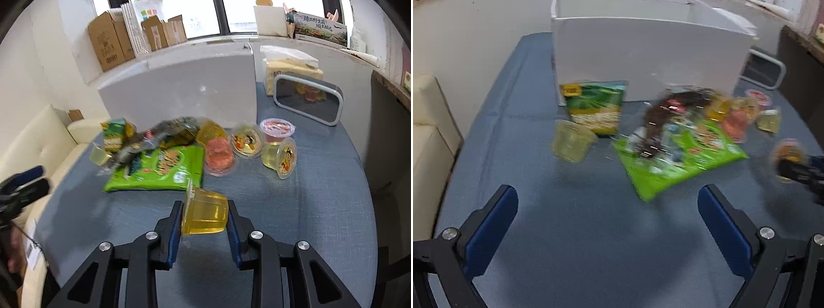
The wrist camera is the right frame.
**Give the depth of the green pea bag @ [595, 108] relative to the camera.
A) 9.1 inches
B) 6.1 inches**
A

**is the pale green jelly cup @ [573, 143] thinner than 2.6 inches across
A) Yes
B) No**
A

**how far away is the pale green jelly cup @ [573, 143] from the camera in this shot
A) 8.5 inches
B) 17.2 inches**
A

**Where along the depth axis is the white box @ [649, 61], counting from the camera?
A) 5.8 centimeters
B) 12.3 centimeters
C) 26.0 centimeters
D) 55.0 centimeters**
C

